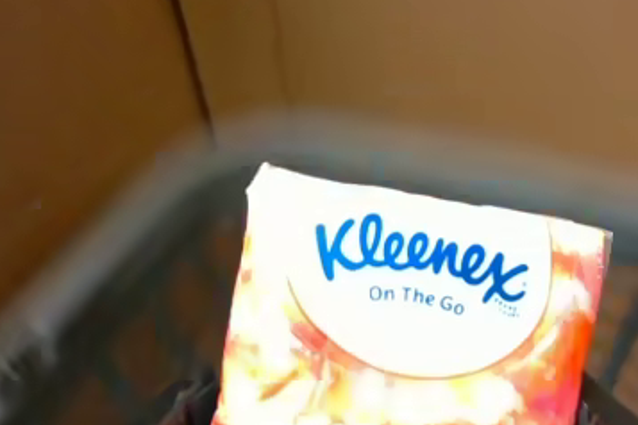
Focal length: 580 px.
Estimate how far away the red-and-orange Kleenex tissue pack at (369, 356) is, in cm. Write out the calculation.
Real size ≈ 4.8 cm
Edges: (228, 334), (577, 389)
Size in the image = √((577 − 228)² + (389 − 334)²) = 353 px
Depth = focal length × real size ÷ size in the image = 580 × 4.8 ÷ 353 = 7.9 cm
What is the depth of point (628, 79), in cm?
45.4
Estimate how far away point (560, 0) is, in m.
0.43
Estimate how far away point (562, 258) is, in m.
0.08
